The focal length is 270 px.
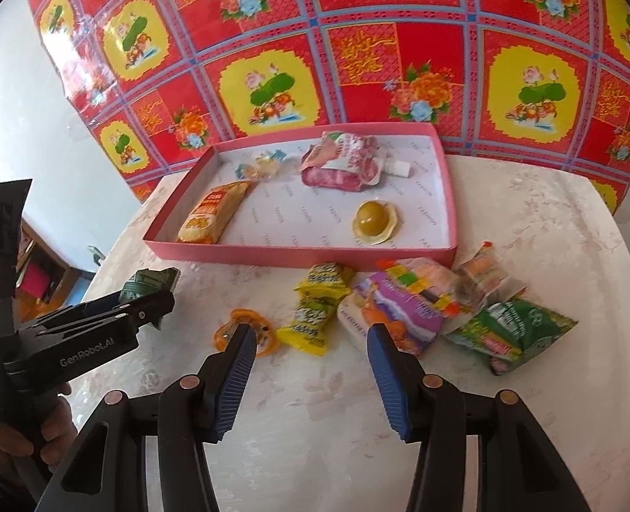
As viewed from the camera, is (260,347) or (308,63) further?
(308,63)

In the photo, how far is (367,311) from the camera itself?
159 millimetres

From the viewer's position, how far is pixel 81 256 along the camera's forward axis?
0.958 metres

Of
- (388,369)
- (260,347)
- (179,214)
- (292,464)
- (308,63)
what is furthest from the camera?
(179,214)

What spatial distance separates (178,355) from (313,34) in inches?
12.38

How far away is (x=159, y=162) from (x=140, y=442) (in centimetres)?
44.0

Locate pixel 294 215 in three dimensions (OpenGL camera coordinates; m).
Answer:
(-0.019, 0.038, -0.248)

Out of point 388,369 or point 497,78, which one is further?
point 497,78

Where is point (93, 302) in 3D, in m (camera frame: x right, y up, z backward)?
(-0.185, -0.038, -0.166)

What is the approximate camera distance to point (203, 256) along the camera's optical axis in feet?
0.753

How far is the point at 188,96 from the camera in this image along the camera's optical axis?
0.898 feet

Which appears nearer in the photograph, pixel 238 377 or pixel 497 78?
pixel 238 377

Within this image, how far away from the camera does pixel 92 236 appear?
72.9 cm

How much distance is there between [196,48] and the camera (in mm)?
217

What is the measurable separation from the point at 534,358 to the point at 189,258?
299mm

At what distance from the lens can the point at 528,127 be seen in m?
0.200

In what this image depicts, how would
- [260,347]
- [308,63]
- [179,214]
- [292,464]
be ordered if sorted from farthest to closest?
[179,214], [308,63], [260,347], [292,464]

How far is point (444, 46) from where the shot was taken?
0.568ft

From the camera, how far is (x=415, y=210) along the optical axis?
8.60 inches

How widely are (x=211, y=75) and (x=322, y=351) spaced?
1.022 ft

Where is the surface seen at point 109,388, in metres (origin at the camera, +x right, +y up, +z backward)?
(-0.193, -0.124, -0.176)

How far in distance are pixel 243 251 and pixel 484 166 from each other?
10.11 inches

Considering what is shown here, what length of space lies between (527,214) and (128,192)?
667mm
